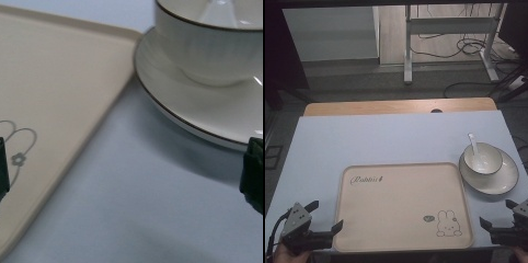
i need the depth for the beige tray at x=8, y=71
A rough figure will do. About 0.24 metres
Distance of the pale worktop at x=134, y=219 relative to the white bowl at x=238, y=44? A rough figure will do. About 0.12 metres
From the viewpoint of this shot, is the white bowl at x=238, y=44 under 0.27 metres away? Yes
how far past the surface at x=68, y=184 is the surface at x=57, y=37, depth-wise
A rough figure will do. About 0.12 metres
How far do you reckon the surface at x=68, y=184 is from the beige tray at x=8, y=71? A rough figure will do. About 0.15 metres
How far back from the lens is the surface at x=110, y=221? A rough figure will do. About 0.15 metres
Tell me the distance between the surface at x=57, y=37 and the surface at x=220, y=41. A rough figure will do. About 0.20 metres
